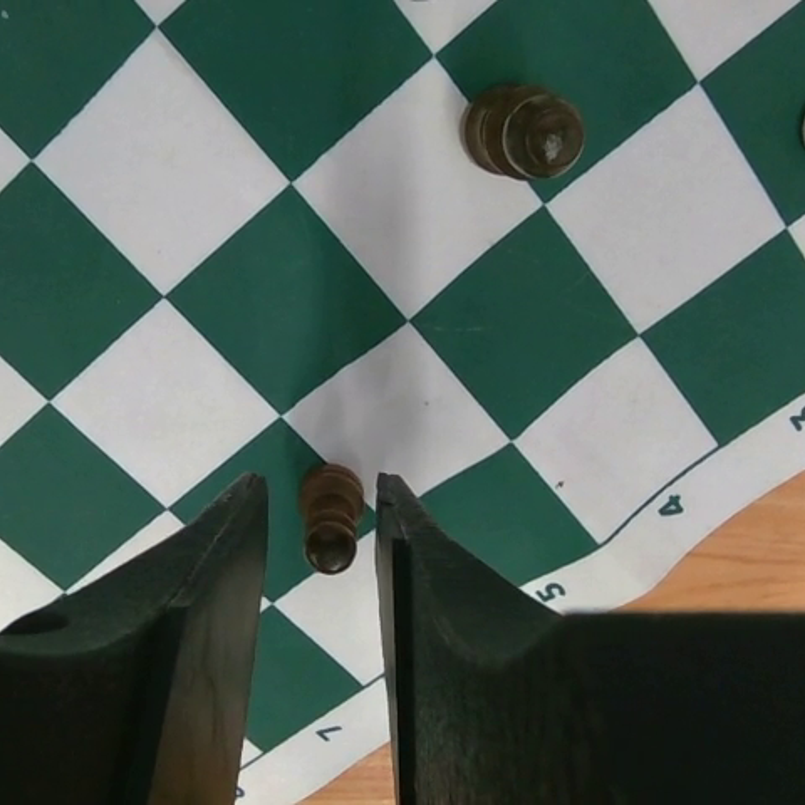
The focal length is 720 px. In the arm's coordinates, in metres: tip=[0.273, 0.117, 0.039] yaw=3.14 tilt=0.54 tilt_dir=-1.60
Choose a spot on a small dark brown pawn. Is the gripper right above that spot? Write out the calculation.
Small dark brown pawn: at (331, 517)
Going straight down, the gripper lands at: (322, 452)
Error right in the picture ≈ 0.002 m
Error up in the picture ≈ -0.009 m
Picture right, in the arm's axes = (cos(yaw), sin(yaw)) = (cos(3.14), sin(3.14)) = (-1.000, 0.002)
Picture up, in the arm's axes = (-sin(yaw), cos(yaw)) = (-0.002, -1.000)
Move = error right × picture right + error up × picture up = 0.002 × (-1.000, 0.002) + (-0.009) × (-0.002, -1.000) = (-0.002, 0.009) m
Goal = tip + move = (0.273, 0.117) + (-0.002, 0.009) = (0.271, 0.126) m
Distance to move = √((-0.002)² + 0.009²) = 0.009 m
Lined up (within 0.02 m)? 0.009 < 0.02, so yes
